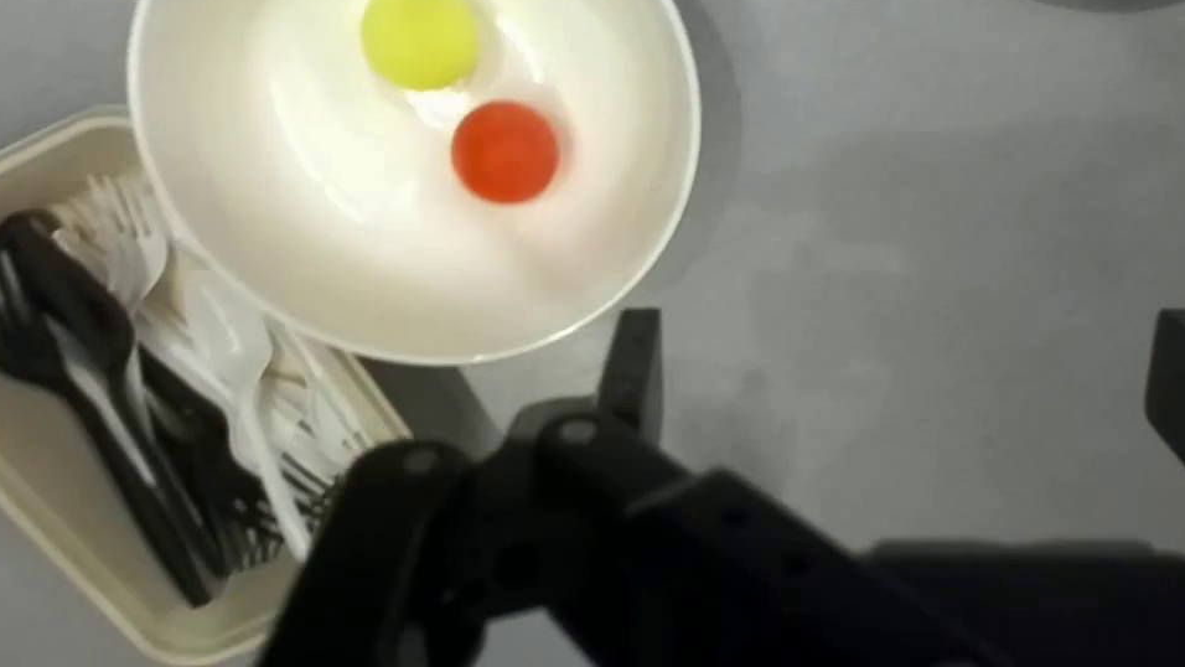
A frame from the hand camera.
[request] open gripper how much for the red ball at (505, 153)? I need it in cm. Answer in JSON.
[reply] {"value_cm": 4}
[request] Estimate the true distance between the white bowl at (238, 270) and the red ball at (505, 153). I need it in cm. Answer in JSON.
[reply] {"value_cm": 10}
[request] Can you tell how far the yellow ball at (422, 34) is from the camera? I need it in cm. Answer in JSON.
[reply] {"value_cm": 32}
